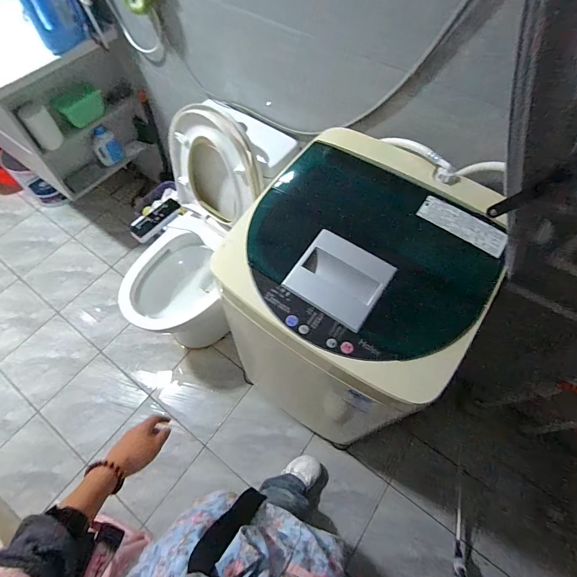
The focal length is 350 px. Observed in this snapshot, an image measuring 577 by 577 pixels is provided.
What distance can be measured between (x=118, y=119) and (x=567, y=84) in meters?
1.419

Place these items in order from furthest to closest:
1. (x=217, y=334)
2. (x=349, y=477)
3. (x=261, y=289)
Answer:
(x=217, y=334) → (x=349, y=477) → (x=261, y=289)

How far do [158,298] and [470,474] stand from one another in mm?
1199

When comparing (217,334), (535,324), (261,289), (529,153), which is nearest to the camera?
(529,153)

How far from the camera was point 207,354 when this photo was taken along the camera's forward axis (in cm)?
145.4

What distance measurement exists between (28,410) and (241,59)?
1437mm

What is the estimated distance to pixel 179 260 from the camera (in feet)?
4.187

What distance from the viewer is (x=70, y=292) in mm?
1541

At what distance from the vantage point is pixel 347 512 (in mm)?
1195

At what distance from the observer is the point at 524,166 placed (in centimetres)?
48.7

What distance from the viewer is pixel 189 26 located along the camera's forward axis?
0.943 meters

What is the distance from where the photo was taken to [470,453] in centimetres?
115.1

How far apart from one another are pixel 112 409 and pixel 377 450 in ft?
3.266

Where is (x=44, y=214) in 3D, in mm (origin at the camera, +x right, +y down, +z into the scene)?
(-1222, -370, 1699)

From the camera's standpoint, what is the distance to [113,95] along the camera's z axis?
1.249m

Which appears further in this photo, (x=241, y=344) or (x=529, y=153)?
(x=241, y=344)

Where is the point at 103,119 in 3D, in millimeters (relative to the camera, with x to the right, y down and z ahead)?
(-703, -640, 1280)

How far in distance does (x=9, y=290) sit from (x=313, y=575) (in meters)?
1.753

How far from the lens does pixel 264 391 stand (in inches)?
51.86

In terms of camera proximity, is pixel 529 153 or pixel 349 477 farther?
pixel 349 477

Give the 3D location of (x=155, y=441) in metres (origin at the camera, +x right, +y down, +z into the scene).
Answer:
(-0.207, 0.237, 0.539)

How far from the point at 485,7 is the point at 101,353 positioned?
1.559 meters

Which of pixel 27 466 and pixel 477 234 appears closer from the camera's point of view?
pixel 477 234
